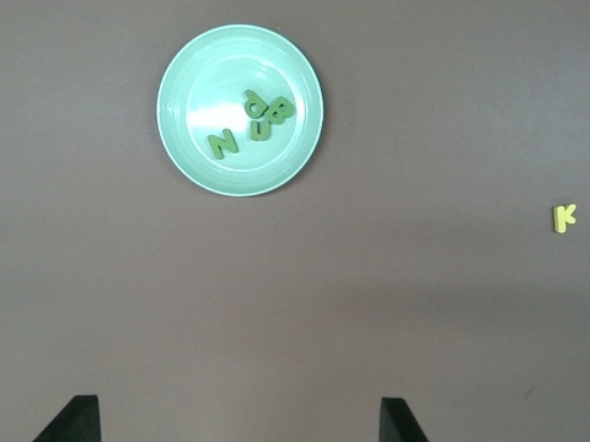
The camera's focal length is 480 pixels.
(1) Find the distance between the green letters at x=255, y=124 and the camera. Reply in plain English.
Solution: 0.591 m from the camera.
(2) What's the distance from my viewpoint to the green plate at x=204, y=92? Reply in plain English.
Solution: Approximately 0.590 m.
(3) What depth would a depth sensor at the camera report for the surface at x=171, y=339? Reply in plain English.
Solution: Depth: 0.629 m.
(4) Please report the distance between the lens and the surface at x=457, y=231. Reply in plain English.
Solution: 0.609 m from the camera.
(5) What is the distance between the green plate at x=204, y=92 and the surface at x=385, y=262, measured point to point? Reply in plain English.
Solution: ~0.311 m
